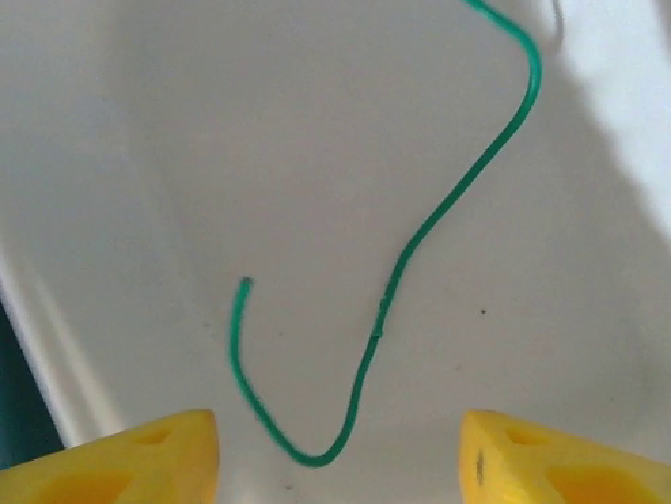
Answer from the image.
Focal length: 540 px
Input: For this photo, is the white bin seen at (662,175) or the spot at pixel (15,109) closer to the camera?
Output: The white bin seen at (662,175)
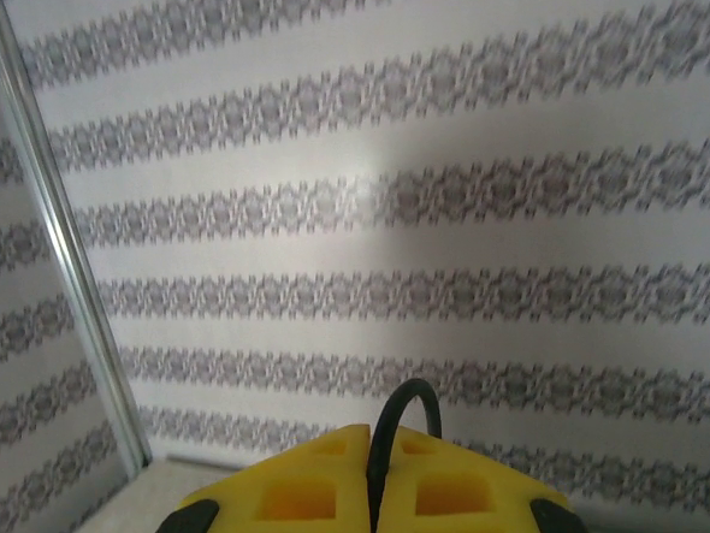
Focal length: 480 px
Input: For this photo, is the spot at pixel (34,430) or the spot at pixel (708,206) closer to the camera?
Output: The spot at pixel (708,206)
